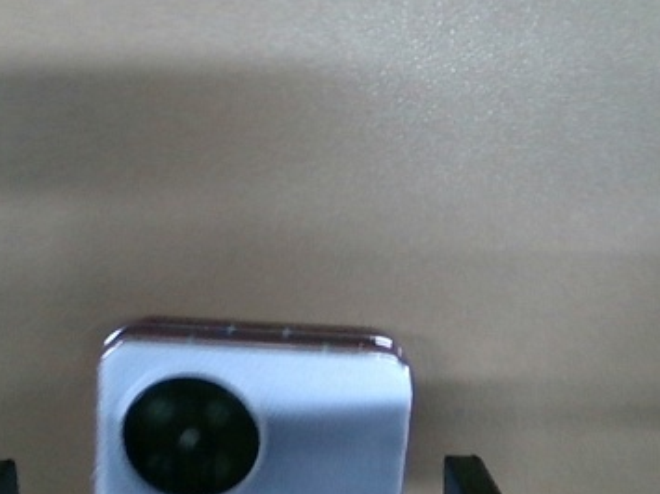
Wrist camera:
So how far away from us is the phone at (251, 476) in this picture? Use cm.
17.3 cm.
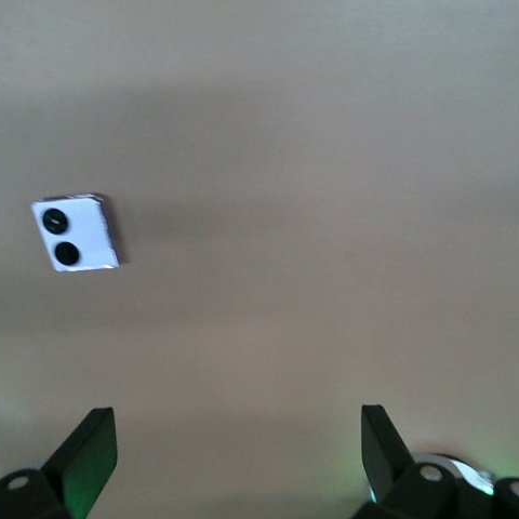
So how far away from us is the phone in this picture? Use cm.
45.2 cm.
